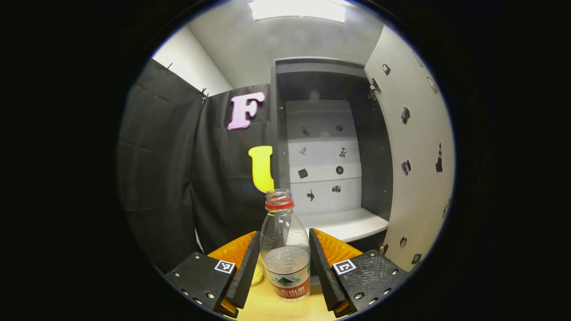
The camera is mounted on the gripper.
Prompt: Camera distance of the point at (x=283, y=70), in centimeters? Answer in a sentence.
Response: The distance between the lens and the point at (x=283, y=70) is 39.7 cm.

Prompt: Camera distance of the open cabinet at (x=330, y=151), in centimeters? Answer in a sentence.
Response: The distance between the lens and the open cabinet at (x=330, y=151) is 62.9 cm.

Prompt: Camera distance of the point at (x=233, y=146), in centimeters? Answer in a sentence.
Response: The distance between the lens and the point at (x=233, y=146) is 90.5 cm.

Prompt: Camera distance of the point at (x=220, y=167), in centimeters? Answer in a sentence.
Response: The distance between the lens and the point at (x=220, y=167) is 88.4 cm.

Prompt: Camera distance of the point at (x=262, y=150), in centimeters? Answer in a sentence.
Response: The distance between the lens and the point at (x=262, y=150) is 84.7 cm.

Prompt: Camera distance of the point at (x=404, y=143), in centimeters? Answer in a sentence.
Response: The distance between the lens and the point at (x=404, y=143) is 28.1 cm.

